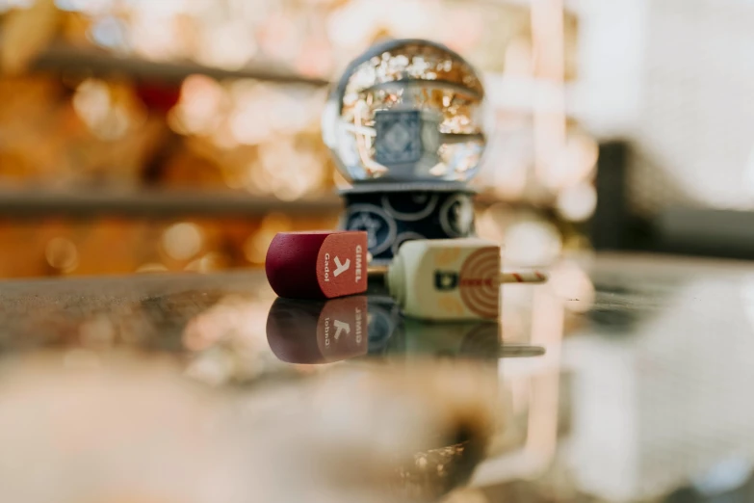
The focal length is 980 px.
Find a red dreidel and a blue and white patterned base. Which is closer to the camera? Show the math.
Red dreidel: at (318, 264), depth ~ 33.8 cm
Blue and white patterned base: at (407, 215), depth ~ 40.3 cm
Comparison: 33.8 < 40.3
Closer: red dreidel
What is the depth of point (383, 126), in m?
0.41
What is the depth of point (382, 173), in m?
0.42
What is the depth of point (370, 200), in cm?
40.6
